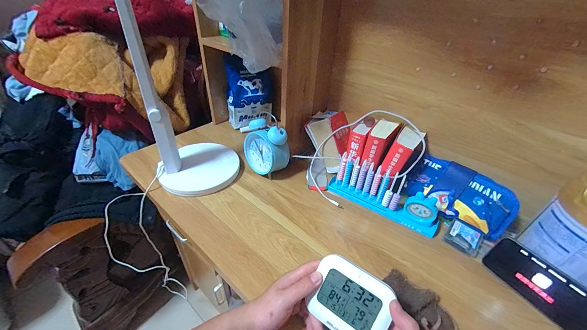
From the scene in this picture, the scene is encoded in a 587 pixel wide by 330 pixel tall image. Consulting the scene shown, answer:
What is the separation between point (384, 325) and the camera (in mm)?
306

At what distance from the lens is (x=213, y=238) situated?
0.48 m

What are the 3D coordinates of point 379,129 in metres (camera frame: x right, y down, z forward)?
(0.193, -0.079, 0.556)

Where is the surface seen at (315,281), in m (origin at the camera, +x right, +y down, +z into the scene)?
(0.029, 0.159, 0.338)

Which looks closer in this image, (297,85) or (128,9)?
(128,9)

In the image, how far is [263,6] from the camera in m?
0.56

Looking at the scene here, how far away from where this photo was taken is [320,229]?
515 millimetres

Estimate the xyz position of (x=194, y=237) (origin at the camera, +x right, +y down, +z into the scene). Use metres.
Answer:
(-0.195, 0.143, 0.486)

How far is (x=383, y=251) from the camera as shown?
1.577 feet

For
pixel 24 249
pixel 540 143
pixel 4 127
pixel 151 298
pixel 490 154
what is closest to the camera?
pixel 540 143

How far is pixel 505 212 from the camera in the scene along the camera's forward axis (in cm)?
46.3

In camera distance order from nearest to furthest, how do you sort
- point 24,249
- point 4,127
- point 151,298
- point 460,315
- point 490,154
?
1. point 460,315
2. point 490,154
3. point 24,249
4. point 4,127
5. point 151,298

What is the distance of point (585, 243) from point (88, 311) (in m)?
1.25

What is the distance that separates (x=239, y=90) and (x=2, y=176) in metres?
0.67

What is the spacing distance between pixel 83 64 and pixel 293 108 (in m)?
0.56

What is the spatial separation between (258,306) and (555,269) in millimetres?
470

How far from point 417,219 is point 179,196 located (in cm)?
52.0

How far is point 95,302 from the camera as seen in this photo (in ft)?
2.70

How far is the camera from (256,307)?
33.2cm

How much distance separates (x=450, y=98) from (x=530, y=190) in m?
0.23

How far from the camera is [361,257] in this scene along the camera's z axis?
0.47 m

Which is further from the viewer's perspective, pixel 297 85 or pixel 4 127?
pixel 4 127
